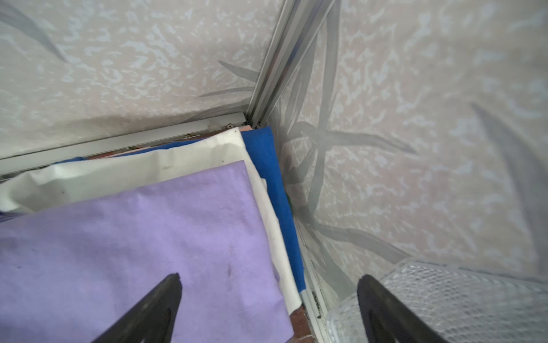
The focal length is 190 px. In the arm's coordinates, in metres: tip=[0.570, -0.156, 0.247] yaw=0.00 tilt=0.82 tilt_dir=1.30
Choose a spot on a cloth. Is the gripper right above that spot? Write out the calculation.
Cloth: at (86, 255)
Spot straight below the gripper: (233, 260)
Offset right in the picture ~ -0.126 m
Offset up in the picture ~ 0.009 m
Picture right, in the arm's axes = (cos(yaw), sin(yaw)) = (cos(0.00), sin(0.00)) = (1.000, 0.000)
Picture up, in the arm's axes = (-sin(yaw), cos(yaw)) = (0.000, 1.000)
Move = offset right * picture right + offset up * picture up = -0.126 * (1.000, 0.000) + 0.009 * (0.000, 1.000) = (-0.126, 0.009) m
Target = tip + move = (0.570, -0.156) + (-0.126, 0.009) = (0.444, -0.147) m
Length of the move = sqrt((-0.126)**2 + 0.009**2) = 0.126 m
Lined up (within 0.02 m)? 0.126 >= 0.02, so no
